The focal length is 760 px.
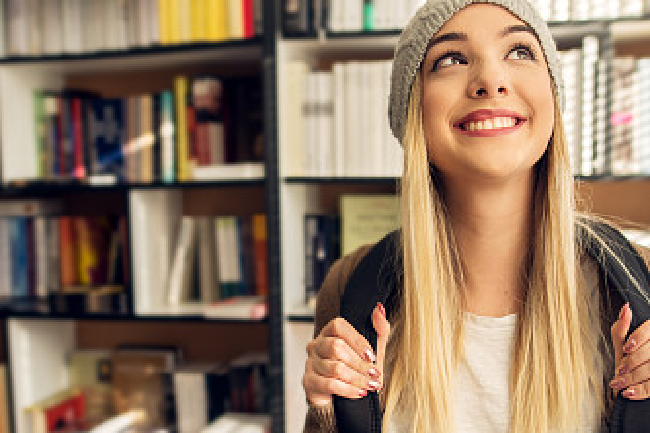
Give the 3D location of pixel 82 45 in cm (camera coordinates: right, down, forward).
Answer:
(-70, -49, 224)

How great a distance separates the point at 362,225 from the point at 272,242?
0.25m

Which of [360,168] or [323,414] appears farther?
[360,168]

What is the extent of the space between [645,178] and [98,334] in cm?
173

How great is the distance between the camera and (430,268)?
1.09m

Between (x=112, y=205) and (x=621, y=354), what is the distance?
1.86 metres

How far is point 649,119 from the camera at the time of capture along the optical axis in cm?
192

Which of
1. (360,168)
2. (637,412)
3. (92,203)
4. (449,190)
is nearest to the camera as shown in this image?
(637,412)

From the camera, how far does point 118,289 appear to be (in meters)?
2.23

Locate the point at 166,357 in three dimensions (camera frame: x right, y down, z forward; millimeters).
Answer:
(-503, 452, 2374)

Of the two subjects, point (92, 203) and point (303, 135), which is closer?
point (303, 135)

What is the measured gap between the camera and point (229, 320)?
86.1 inches

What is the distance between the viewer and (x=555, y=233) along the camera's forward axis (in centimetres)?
109

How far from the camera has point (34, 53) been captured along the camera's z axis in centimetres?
226

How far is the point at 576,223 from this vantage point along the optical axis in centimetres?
115

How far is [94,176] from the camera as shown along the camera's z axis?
2.21 m

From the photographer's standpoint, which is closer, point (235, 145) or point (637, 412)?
point (637, 412)

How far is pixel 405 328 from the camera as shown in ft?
3.63

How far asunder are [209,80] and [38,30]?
21.4 inches

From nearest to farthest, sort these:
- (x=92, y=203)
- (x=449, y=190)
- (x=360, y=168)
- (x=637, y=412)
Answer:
(x=637, y=412) < (x=449, y=190) < (x=360, y=168) < (x=92, y=203)

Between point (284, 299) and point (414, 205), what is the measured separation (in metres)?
0.99

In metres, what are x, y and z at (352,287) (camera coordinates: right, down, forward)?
(0.04, 0.11, 1.14)

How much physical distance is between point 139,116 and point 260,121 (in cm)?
35
